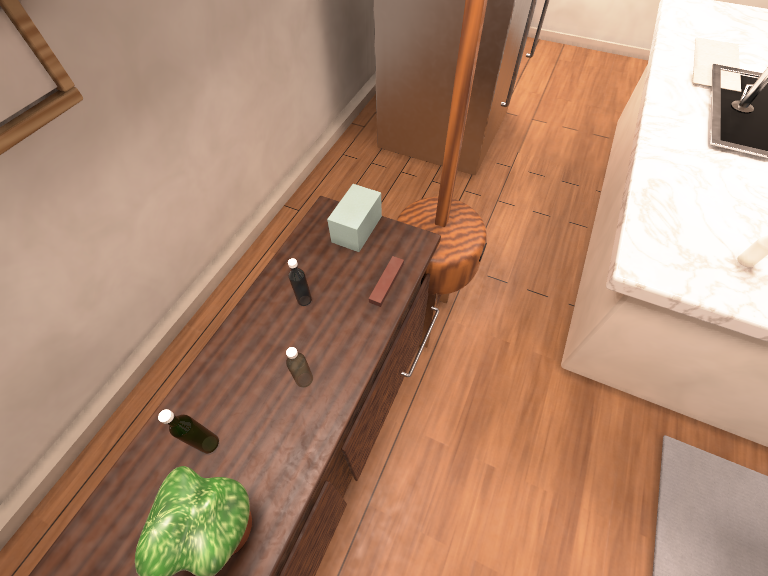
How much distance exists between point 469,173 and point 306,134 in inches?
51.12

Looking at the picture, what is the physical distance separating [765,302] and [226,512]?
72.53 inches

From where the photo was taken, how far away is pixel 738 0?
11.685 feet

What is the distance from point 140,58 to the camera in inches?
67.92

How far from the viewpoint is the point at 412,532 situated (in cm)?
184.7

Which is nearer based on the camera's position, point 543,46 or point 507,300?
point 507,300

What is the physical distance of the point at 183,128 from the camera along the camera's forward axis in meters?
2.052

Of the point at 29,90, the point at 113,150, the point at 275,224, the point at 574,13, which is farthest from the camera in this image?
the point at 574,13

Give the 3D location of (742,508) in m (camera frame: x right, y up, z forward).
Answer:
(1.654, -1.017, 1.865)

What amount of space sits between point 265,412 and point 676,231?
1693 mm

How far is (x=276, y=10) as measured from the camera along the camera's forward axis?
2.365 m

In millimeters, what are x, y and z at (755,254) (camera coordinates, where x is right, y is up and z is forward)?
(1337, 121, 1455)

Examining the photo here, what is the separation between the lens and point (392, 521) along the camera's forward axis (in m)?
1.872

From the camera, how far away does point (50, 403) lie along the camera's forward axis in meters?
1.900

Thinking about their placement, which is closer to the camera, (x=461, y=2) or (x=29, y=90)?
(x=29, y=90)

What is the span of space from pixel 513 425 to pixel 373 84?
3147 millimetres

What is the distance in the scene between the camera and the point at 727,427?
80.14 inches

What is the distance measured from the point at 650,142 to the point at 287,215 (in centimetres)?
222.5

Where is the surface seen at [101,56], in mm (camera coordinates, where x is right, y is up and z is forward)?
(-1104, 905, 1581)

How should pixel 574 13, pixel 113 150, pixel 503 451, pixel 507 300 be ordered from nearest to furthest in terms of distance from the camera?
pixel 113 150 → pixel 503 451 → pixel 507 300 → pixel 574 13

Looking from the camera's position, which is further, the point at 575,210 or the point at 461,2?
the point at 575,210

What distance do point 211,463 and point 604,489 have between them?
5.861 ft

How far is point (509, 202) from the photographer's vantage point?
2.997 meters
